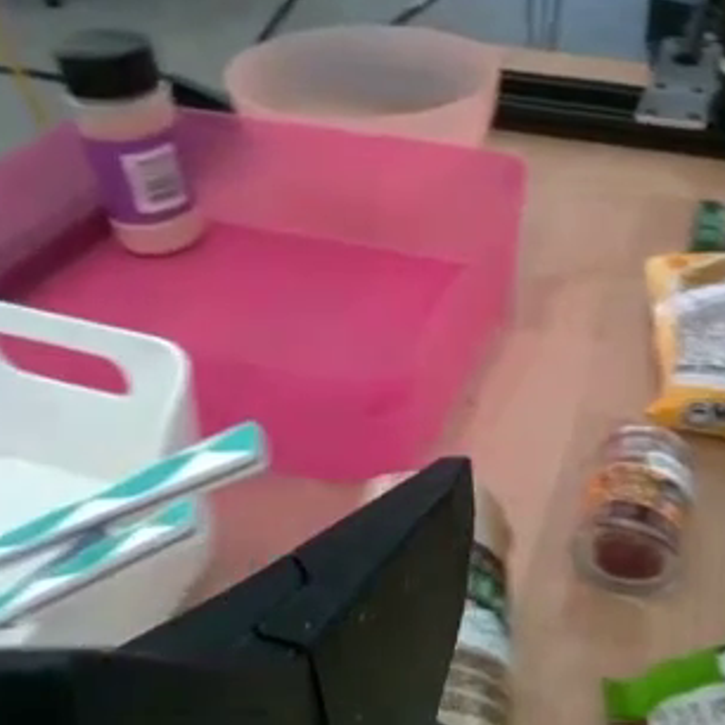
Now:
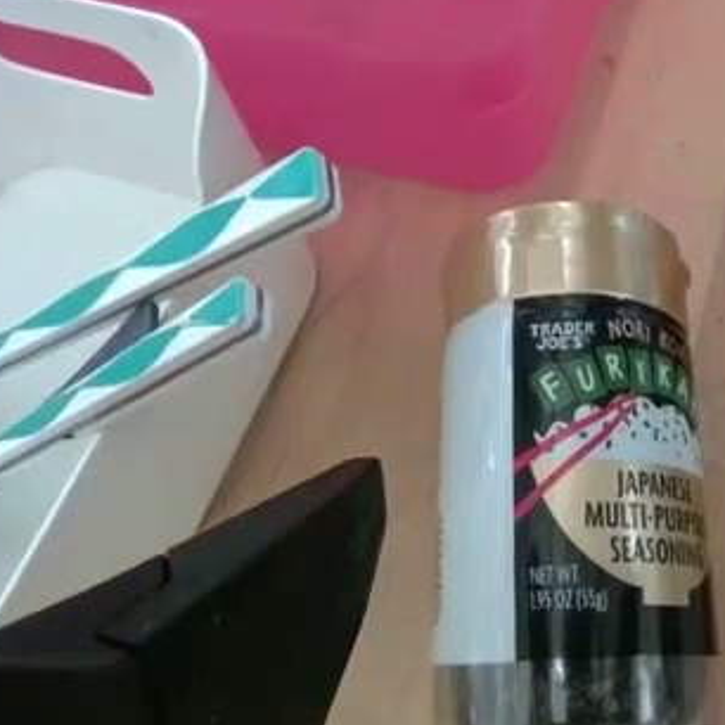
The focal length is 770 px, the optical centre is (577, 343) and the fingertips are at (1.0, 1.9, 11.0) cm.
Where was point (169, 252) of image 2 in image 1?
[130, 488]
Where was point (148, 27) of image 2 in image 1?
[144, 345]
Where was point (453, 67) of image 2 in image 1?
[359, 382]
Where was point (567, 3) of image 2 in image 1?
[441, 355]
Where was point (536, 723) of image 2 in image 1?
out of view
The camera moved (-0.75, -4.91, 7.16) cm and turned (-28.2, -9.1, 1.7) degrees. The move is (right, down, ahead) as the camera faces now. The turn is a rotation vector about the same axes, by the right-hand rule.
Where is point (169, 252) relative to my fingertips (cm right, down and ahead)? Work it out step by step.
Match in image 1: (130, 488)
Lens distortion: small
With the camera's turn undone = (130, 488) rotated by (28.2, 9.1, -1.7) degrees = (272, 114)
Parallax in y = 114 - 252 = -138 px
Pixels from centre = 114 - 343 = -229 px
Depth = (focal length * move down - pixels from centre * move ahead) / parallax = (770 * (-4.91) - (-229) * 7.16) / (-138) = (-3780.7 - (-1639.64)) / (-138) = -2141.06 / (-138) = 15.5 cm
Right of the camera = (x - centre x) * depth / focal length = (169 - 577) * 15.5 / 770 = -8.2 cm
Down from the camera = (y - centre y) * depth / focal length = (252 - 343) * 15.5 / 770 = -1.8 cm
From the fingertips = (right, down, depth) - fingertips = (-8.2, -1.8, 15.5) - (1.0, 1.9, 11.0) = (-9.2, -3.7, 4.5) cm
Is that point where the fingertips would close? no
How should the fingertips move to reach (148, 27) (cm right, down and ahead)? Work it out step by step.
Match in image 1: (144, 345)
Lens distortion: small
With the camera's turn undone = (144, 345) rotated by (28.2, 9.1, -1.7) degrees = (248, -39)
Parallax in x = 248 - 148 = 100 px
Pixels from centre = 248 - 577 = -329 px
Depth = (focal length * move right - pixels from centre * move ahead) / parallax = (770 * (-0.75) - (-329) * 7.16) / 100 = (-577.5 - (-2355.64)) / 100 = 1778.14 / 100 = 17.8 cm
Right of the camera = (x - centre x) * depth / focal length = (148 - 577) * 17.8 / 770 = -9.9 cm
Down from the camera = (y - centre y) * depth / focal length = (27 - 343) * 17.8 / 770 = -7.3 cm
From the fingertips = (right, down, depth) - fingertips = (-9.9, -7.3, 17.8) - (1.0, 1.9, 11.0) = (-10.9, -9.2, 6.8) cm
Is that point where the fingertips would close? no
